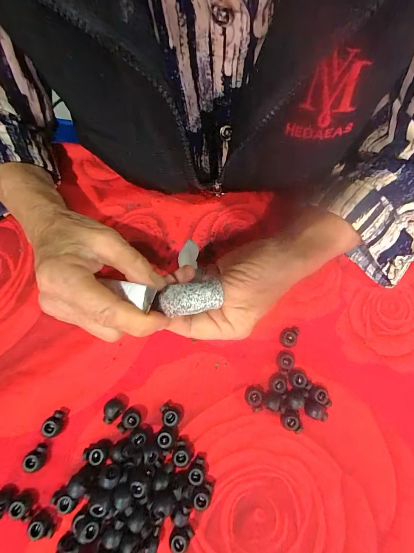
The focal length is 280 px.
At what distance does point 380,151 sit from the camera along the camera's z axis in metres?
0.259

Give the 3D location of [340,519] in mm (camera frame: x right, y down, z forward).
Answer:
(105, 190, 217)

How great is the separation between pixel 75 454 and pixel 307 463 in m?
0.191

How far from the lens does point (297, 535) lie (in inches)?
8.44

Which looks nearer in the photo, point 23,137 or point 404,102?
point 404,102

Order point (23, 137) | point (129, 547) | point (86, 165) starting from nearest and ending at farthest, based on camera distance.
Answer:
point (129, 547) → point (23, 137) → point (86, 165)

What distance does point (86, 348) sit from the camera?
0.252m

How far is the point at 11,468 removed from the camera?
0.734 feet

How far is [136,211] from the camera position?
28.4 cm

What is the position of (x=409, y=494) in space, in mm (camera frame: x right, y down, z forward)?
(163, 176, 222)

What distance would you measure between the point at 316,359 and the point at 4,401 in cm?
27.5

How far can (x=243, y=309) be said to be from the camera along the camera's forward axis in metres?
0.216

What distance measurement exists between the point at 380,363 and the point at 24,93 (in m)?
0.392

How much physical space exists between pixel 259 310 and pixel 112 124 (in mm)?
245

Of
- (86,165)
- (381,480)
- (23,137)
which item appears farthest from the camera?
(86,165)

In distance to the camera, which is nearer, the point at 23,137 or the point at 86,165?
the point at 23,137

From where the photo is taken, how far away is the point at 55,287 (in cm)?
17.1

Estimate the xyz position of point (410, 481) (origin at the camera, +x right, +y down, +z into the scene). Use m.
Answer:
(0.166, 0.167, 0.225)

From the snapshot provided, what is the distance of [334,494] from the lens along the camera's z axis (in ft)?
0.728

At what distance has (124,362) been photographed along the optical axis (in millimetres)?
248

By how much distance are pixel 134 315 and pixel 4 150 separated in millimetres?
185

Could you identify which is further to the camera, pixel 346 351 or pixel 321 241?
pixel 346 351

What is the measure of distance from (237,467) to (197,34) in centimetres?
31.0
